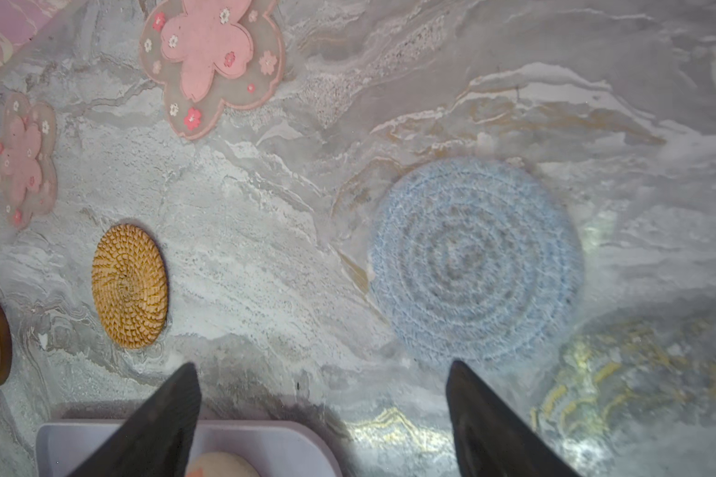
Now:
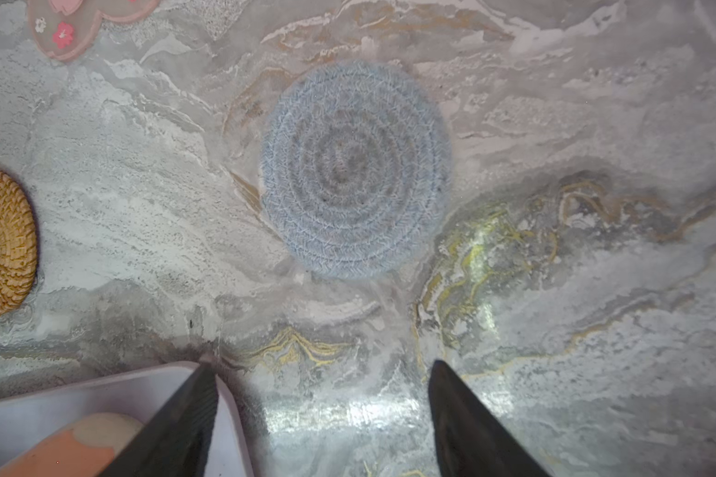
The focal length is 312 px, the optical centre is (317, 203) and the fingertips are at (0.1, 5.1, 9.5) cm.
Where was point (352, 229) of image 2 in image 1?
[466, 327]
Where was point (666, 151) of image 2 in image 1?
out of view
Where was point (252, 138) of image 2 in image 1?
[360, 223]
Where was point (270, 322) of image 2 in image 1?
[374, 399]
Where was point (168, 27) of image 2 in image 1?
[282, 114]
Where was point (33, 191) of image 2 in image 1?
[164, 248]
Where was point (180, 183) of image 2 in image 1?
[290, 256]
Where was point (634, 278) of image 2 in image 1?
out of view
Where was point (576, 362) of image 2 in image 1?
out of view
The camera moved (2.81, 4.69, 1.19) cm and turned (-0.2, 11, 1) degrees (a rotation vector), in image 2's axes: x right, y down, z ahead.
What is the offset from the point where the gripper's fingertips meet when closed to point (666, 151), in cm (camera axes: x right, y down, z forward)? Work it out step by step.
In image 1: out of view, so can't triangulate
Estimated depth ≈ 13.6 cm
Right of the camera ≈ 15.3 cm
Down from the camera ≈ -2.1 cm
Offset = (right, down, depth) - fingertips = (15.3, -2.1, 13.6) - (0.1, 5.1, 9.5) = (15.2, -7.2, 4.1) cm
Between the fingers? no
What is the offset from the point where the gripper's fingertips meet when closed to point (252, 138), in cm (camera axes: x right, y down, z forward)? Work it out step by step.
In image 1: (360, 223)
Lens distortion: small, but non-square pixels can throw off triangulation
Estimated depth ≈ 18.6 cm
Right of the camera ≈ -3.9 cm
Down from the camera ≈ -3.6 cm
Offset = (right, down, depth) - fingertips = (-3.9, -3.6, 18.6) - (0.1, 5.1, 9.5) = (-4.0, -8.7, 9.1) cm
Between the fingers? no
